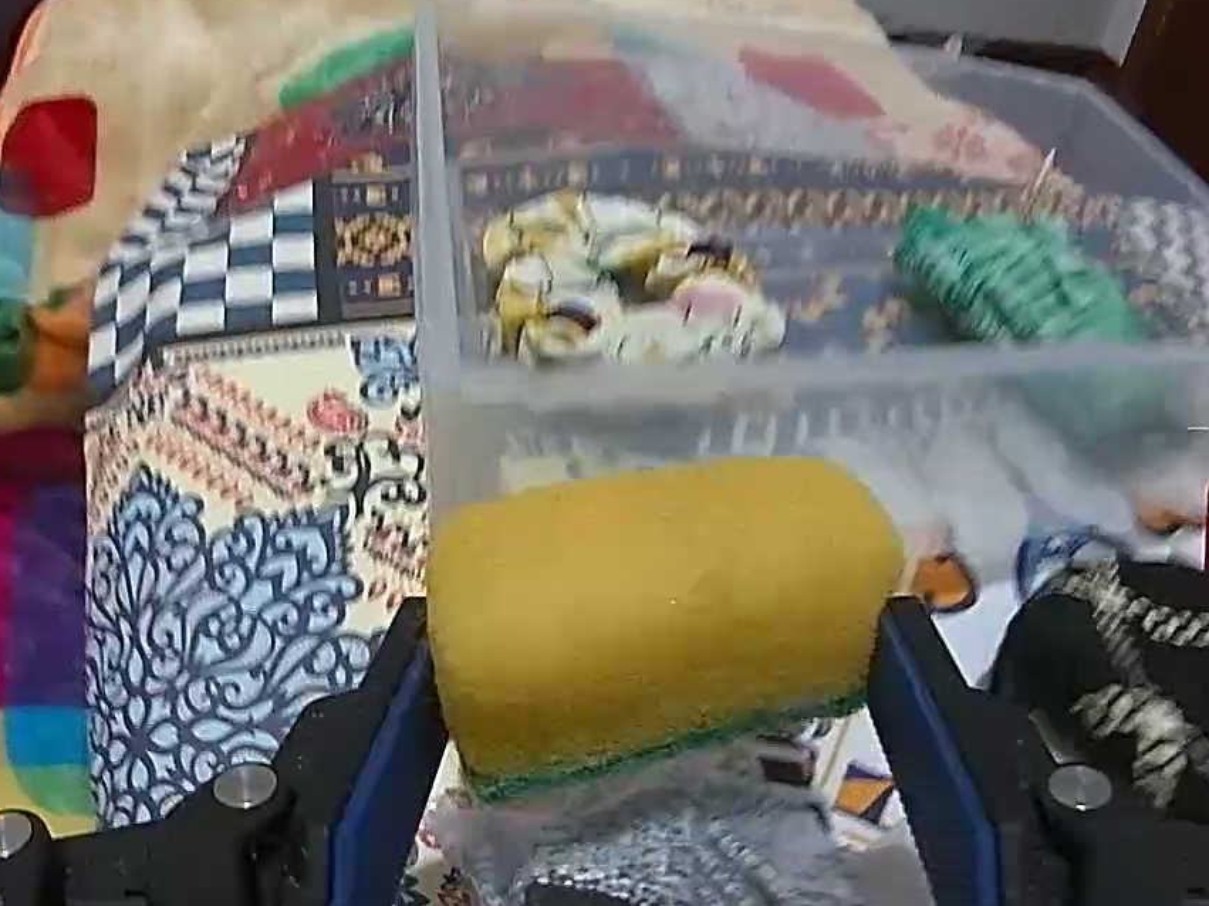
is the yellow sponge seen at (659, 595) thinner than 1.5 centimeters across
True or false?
False
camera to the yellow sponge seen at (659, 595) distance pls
4 inches or so.
